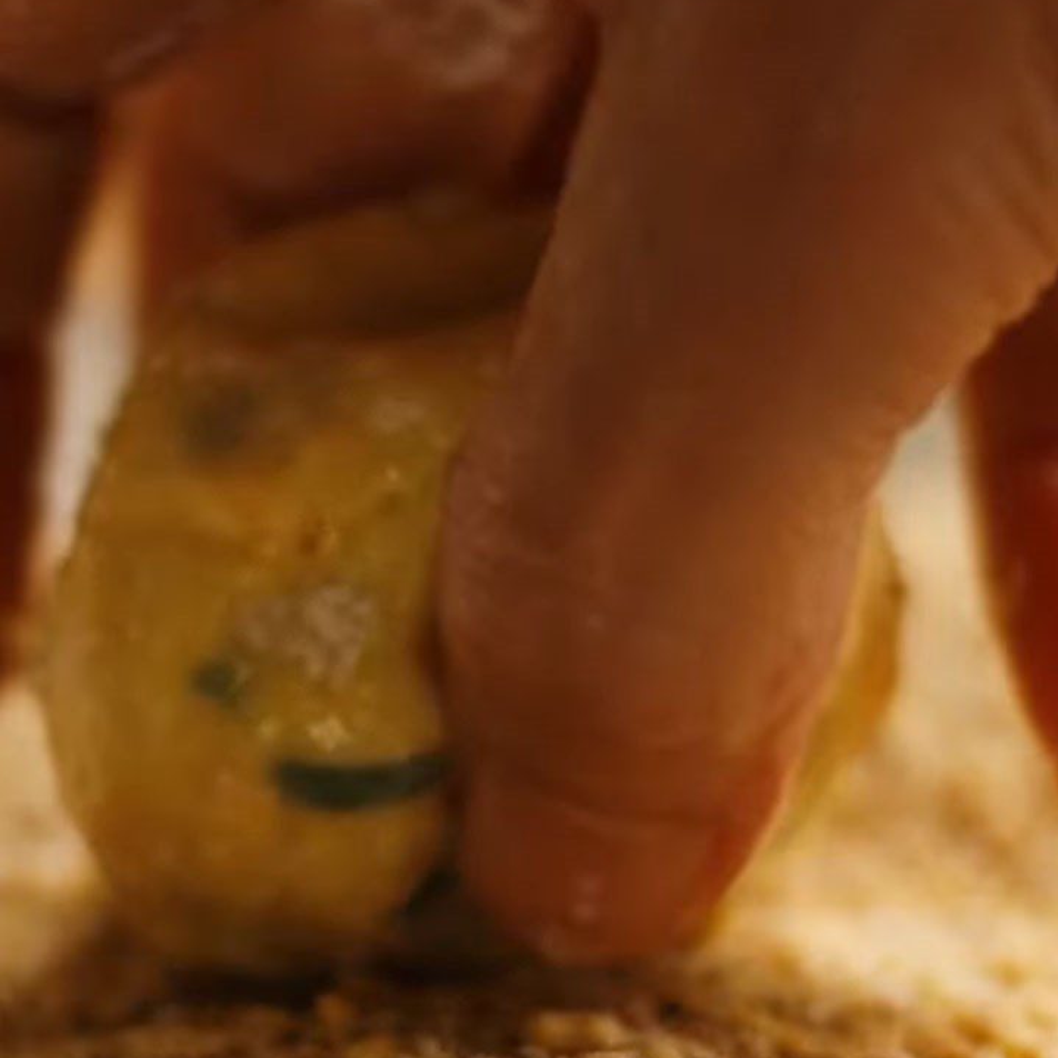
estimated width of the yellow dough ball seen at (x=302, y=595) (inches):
2
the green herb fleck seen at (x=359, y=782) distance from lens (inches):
7
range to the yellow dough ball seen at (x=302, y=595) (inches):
7
